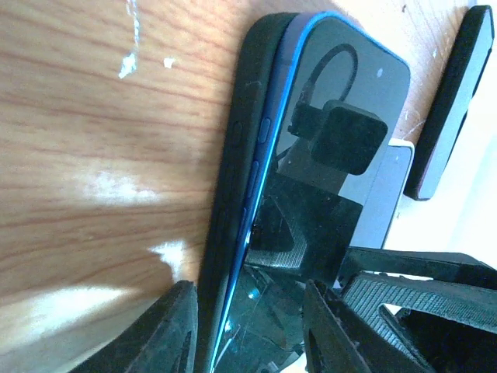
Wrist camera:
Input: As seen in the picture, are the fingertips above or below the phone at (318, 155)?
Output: below
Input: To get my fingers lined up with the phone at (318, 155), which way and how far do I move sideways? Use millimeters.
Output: right 23 millimeters
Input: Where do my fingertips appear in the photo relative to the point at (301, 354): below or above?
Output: above
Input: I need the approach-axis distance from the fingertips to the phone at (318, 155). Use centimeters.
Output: ~2.6 centimeters
